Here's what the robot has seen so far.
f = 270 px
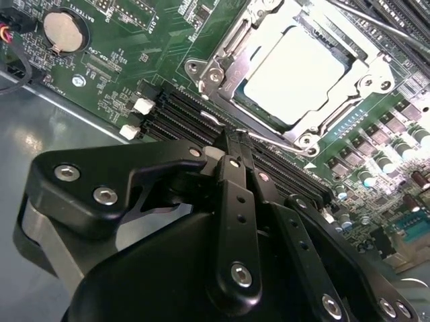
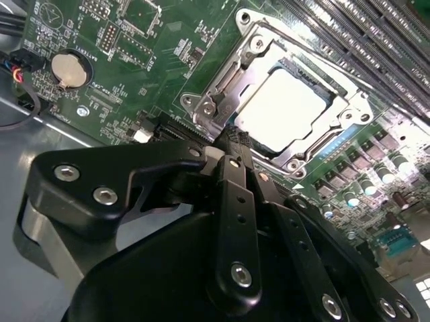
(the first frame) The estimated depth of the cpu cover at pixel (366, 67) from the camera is 13.8 centimeters.
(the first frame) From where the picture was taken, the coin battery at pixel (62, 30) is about 13.7 centimeters away.
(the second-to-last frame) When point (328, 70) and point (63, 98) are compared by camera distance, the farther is point (63, 98).
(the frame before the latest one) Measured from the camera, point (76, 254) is 6.4 centimeters away.
